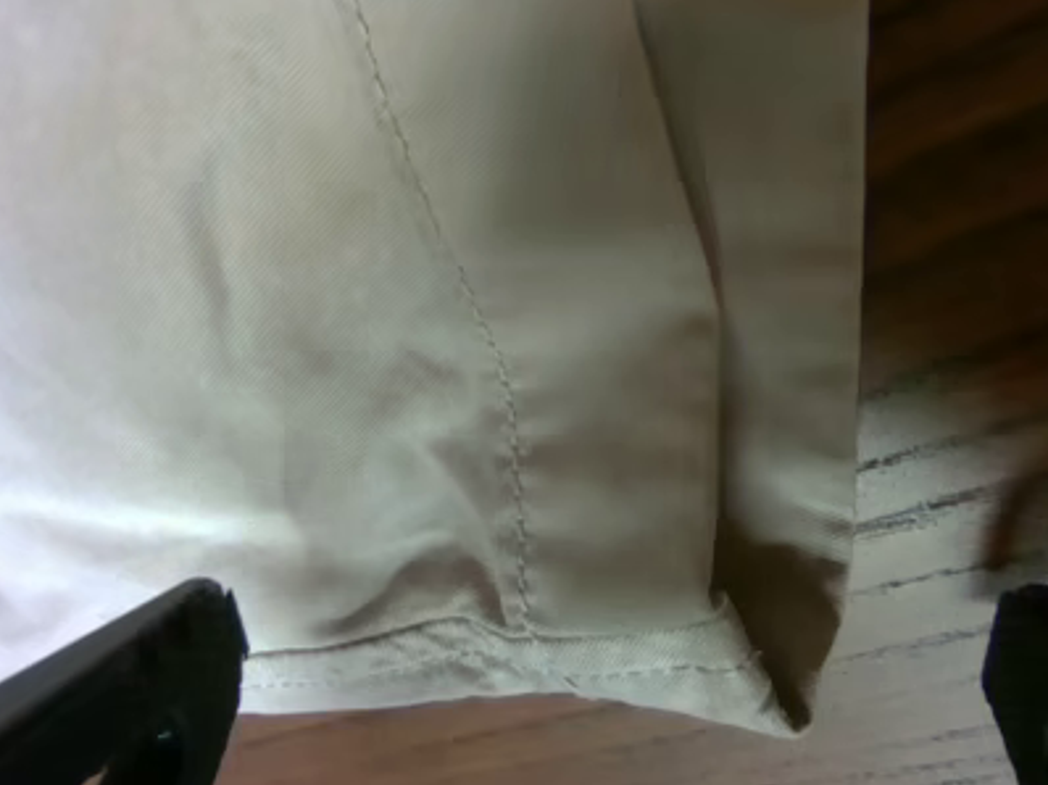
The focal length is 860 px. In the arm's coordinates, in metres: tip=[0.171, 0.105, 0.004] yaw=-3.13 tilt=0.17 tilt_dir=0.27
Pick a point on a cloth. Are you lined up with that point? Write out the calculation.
Cloth: at (319, 148)
Going straight down, the gripper lands at: (621, 585)
Gap right in the picture: about -0.034 m
Gap up in the picture: about 0.048 m
Picture right, in the arm's axes = (cos(yaw), sin(yaw)) = (cos(-3.13), sin(-3.13)) = (-1.000, -0.012)
Picture up, in the arm's axes = (-sin(yaw), cos(yaw)) = (0.012, -1.000)
Move = gap right * picture right + gap up * picture up = -0.034 * (-1.000, -0.012) + 0.048 * (0.012, -1.000) = (0.035, -0.048) m
Goal = tip + move = (0.171, 0.105) + (0.035, -0.048) = (0.206, 0.057) m
Distance to move = sqrt(0.035^2 + (-0.048)^2) = 0.059 m
Lined up (within 0.02 m)? 0.059 >= 0.02, so no
